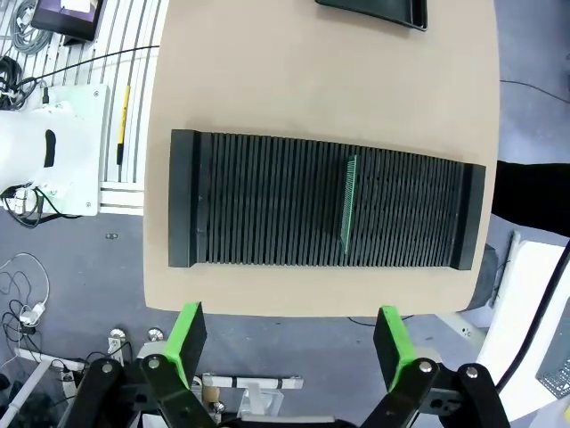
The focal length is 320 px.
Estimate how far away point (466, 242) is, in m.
0.47
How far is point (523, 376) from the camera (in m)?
0.68
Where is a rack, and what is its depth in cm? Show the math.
Location: (268, 201)
Opposite edges: (324, 266), (327, 142)
Size in pixels = sqrt((327 - 324)**2 + (266 - 142)**2) = 124 px
Actual size ~ 17.8 cm
Depth = focal length * actual size / size in pixels = 320 * 17.8 / 124 = 45.9 cm
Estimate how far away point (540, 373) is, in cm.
67.4
